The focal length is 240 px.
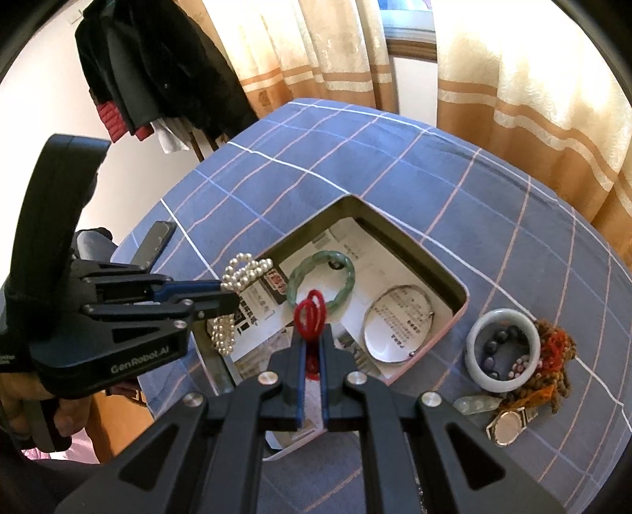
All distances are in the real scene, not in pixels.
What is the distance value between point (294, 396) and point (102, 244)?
0.875m

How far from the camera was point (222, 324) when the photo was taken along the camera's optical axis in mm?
182

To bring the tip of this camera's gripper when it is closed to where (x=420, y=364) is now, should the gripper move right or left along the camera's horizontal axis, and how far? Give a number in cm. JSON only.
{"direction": "right", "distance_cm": 9.2}

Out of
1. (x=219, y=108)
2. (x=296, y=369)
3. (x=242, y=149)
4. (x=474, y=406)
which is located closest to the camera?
(x=296, y=369)

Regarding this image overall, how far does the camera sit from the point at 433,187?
9.92 inches

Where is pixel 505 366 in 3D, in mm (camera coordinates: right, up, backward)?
(171, -85, -146)

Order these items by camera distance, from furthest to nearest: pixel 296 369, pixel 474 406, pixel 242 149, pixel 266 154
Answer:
pixel 242 149
pixel 266 154
pixel 474 406
pixel 296 369

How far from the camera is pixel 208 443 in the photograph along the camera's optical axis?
55mm

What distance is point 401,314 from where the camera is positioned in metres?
0.198

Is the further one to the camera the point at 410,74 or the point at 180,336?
the point at 410,74

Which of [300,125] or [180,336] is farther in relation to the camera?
[300,125]

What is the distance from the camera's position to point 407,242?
0.191 meters

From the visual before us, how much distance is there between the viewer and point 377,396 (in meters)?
0.064

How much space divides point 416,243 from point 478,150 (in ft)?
0.783

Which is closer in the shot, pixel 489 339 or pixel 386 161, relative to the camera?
pixel 489 339

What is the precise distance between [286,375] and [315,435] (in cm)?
9.0

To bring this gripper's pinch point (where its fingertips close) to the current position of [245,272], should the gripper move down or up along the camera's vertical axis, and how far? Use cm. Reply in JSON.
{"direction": "up", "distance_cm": 3.4}

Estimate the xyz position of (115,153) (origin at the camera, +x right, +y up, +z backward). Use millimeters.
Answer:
(-989, 595, -832)

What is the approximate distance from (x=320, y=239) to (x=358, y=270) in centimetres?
5.2

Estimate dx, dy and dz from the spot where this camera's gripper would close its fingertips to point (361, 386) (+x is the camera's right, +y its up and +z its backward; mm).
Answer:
(15, -1, 60)

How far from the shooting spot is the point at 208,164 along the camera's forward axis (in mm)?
419

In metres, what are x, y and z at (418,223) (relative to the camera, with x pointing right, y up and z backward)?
(0.116, 0.048, -0.236)

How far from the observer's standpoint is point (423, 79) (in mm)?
512

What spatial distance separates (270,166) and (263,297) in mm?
220

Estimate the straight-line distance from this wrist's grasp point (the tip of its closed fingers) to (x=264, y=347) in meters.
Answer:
0.104

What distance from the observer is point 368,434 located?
50 millimetres

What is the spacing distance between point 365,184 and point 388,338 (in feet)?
0.614
